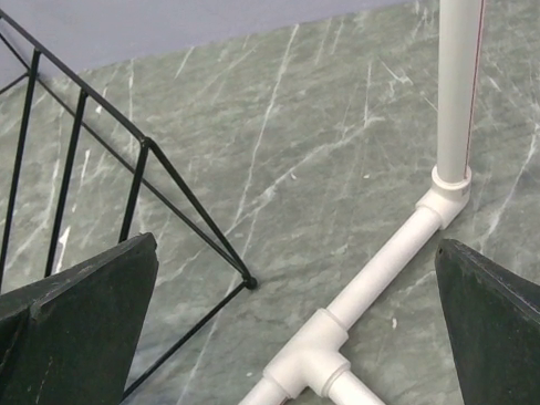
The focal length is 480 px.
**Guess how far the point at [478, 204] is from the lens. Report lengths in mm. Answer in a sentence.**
By my estimate, the point at [478, 204] is 435 mm from the camera.

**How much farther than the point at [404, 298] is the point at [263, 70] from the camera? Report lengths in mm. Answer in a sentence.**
The range offset of the point at [263, 70] beyond the point at [404, 298] is 205 mm.

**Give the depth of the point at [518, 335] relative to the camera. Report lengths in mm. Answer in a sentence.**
The distance from the camera to the point at [518, 335] comes out to 87 mm.

